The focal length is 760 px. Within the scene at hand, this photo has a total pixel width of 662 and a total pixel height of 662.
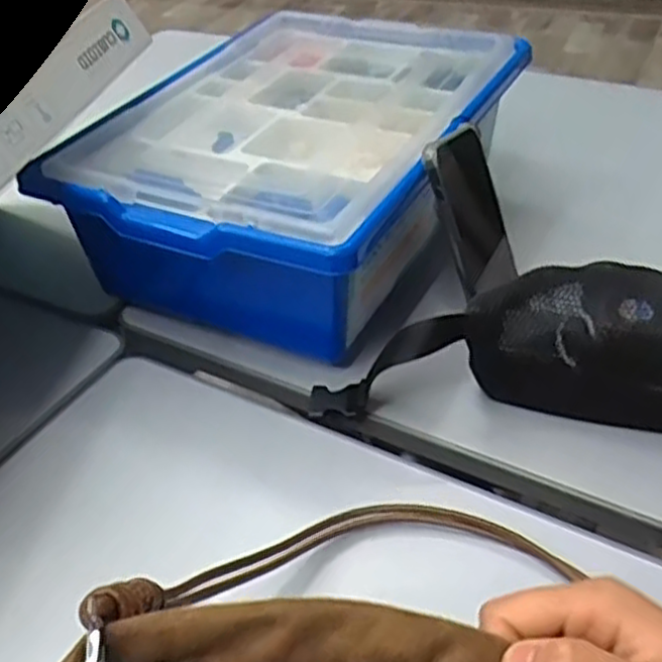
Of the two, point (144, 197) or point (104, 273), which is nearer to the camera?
point (144, 197)

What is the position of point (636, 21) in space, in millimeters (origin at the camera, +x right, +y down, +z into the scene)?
(928, -940, 2357)

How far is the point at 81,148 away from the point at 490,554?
17.47 inches

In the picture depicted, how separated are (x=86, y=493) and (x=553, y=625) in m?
0.354

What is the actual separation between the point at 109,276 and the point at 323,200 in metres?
0.208

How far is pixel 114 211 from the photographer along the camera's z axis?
55.8cm

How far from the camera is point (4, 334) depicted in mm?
617

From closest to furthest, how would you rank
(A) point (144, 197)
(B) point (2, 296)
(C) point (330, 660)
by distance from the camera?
(C) point (330, 660)
(A) point (144, 197)
(B) point (2, 296)

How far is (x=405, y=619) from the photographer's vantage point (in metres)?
0.284

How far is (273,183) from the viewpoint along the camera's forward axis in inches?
22.57

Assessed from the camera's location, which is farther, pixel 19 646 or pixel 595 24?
pixel 595 24

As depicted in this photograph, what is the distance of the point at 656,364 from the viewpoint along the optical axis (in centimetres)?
48.8

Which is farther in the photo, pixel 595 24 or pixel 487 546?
pixel 595 24

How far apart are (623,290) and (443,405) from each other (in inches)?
5.91

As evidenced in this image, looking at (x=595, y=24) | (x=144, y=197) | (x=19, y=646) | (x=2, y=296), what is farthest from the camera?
(x=595, y=24)

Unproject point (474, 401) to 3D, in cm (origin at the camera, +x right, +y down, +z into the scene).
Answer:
(10.6, 5.2, 56.3)

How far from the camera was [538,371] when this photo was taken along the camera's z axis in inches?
20.64

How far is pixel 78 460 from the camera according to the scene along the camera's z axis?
543 mm

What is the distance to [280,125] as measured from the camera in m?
0.669

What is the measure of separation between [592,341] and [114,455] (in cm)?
34.1

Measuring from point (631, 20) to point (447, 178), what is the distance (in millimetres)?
2166

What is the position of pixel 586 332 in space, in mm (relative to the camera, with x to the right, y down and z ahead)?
(165, 1, 494)

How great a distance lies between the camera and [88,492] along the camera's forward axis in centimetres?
52.7
